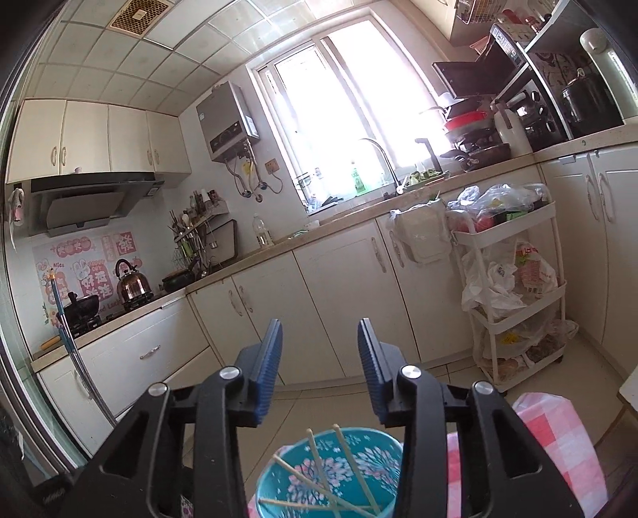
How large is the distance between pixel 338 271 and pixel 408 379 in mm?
937

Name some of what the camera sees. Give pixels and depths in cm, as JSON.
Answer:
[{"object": "holder", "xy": [370, 450], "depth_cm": 18.8}]

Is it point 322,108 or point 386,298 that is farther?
point 322,108

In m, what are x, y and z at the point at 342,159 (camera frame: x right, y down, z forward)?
(0.141, -0.700, 1.490)

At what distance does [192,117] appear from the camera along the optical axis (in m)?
1.643

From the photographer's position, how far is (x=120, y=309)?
1.256m

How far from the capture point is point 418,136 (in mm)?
1307

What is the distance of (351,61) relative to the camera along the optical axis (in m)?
1.300

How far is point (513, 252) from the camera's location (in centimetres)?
53.9

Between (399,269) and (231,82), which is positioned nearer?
(399,269)

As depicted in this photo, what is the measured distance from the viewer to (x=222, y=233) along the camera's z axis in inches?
66.68

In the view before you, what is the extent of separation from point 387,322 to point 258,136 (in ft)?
4.748

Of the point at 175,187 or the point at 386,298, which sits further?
the point at 175,187

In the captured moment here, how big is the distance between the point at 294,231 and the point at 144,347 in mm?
1155

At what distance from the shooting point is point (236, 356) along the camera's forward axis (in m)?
1.321

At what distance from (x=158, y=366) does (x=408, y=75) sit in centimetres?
231.7

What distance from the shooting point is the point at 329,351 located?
1.122 m

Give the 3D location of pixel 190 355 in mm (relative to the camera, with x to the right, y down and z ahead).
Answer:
(-740, 504, 1188)
